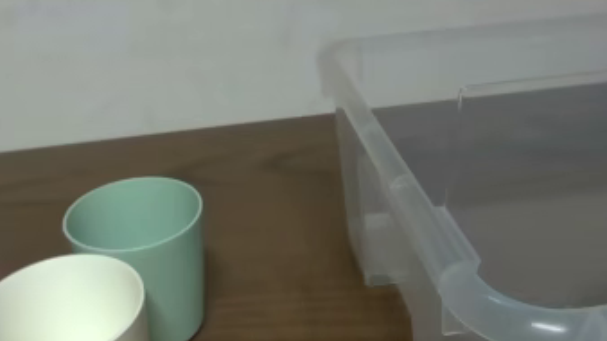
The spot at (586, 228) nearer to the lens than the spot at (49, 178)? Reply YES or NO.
YES
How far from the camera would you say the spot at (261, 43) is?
about 569mm
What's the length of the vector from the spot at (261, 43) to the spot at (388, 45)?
about 225mm
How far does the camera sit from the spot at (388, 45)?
about 370mm
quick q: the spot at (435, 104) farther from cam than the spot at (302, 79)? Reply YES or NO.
NO
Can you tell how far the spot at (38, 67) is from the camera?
about 545mm
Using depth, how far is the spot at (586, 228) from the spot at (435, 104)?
about 135mm
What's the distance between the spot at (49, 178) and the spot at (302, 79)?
about 262mm
